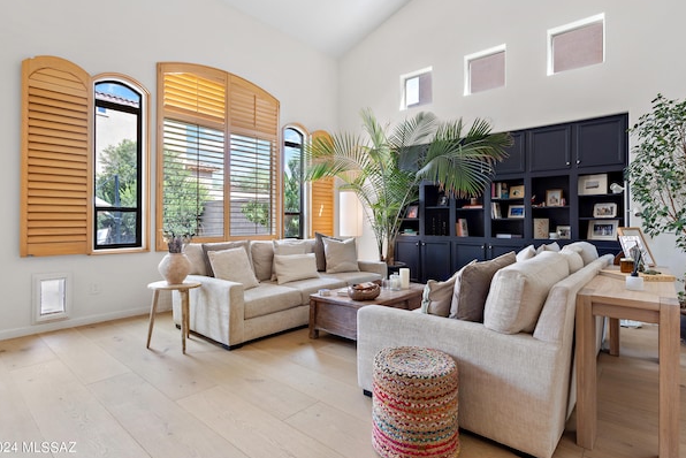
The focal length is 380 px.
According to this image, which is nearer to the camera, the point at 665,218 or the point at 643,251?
the point at 643,251

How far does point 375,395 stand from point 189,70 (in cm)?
432

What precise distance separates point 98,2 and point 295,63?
8.88 ft

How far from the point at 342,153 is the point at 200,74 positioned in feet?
6.67

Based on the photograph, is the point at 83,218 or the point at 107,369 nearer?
the point at 107,369

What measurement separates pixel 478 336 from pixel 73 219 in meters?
3.85

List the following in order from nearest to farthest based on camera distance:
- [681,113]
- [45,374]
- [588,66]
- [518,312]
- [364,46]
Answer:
[518,312] → [45,374] → [681,113] → [588,66] → [364,46]

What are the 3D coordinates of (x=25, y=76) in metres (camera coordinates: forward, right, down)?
(3.41, -2.82, -1.36)

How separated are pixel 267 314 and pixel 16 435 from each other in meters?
1.80

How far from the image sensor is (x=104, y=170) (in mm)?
4075

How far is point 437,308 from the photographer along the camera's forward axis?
2133 mm

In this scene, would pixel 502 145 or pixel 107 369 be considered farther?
pixel 502 145

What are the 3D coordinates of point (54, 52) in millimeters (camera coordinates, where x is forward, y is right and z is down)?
(3614, -2719, -1667)

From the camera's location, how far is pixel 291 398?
2.33 m

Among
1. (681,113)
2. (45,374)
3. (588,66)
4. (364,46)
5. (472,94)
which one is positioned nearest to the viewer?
(45,374)

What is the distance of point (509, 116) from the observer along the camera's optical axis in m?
4.99

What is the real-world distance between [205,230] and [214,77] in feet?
6.37

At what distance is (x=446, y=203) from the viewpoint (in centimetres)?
568

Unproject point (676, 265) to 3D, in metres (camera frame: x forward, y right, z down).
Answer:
(3.98, 3.46, 0.38)

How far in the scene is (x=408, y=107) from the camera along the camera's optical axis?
6.02 m

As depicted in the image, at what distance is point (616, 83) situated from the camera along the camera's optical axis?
13.9 feet

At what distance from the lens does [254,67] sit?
5.34m

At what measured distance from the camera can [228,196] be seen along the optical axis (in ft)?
16.7
